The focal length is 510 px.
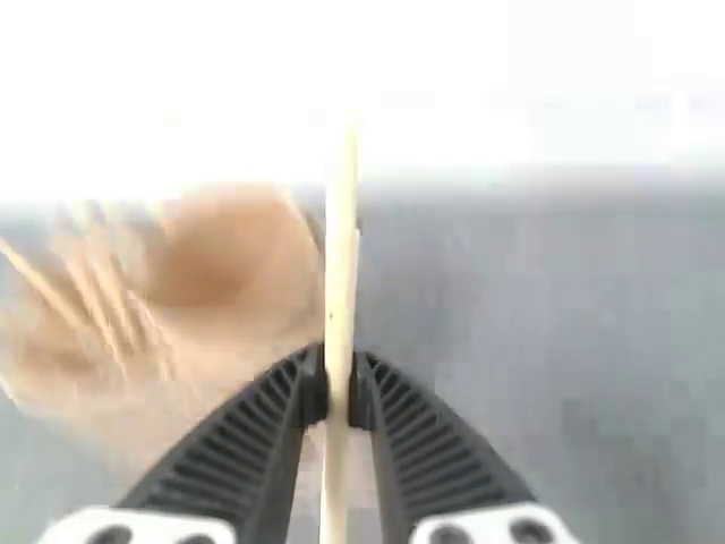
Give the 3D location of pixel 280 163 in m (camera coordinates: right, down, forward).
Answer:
(-0.090, -0.106, 0.498)

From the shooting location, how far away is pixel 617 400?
33.4 cm

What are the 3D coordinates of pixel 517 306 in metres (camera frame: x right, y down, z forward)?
(0.109, 0.026, 0.385)

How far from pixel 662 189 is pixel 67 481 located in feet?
1.707

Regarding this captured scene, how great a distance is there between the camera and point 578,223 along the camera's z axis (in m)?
0.431

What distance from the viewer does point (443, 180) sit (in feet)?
1.589

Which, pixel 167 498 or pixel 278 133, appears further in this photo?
pixel 278 133

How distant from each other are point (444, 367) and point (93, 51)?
0.374 m

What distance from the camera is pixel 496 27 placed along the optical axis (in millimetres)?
396

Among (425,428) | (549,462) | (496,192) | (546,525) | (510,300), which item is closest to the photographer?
(546,525)

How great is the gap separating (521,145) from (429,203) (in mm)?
103

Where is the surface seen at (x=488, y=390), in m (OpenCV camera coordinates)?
(0.079, 0.081, 0.350)

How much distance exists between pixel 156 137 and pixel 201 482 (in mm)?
458

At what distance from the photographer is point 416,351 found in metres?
0.375

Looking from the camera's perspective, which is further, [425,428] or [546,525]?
[425,428]

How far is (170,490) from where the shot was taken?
82mm

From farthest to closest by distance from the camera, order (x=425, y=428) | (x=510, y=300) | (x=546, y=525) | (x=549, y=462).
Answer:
(x=510, y=300), (x=549, y=462), (x=425, y=428), (x=546, y=525)

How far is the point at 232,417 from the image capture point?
101 mm

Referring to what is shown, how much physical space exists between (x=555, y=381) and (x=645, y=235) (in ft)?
0.514

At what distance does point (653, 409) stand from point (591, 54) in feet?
0.902

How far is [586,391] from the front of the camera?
13.40 inches

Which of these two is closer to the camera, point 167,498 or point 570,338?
point 167,498

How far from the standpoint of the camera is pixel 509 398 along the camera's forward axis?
0.346 metres
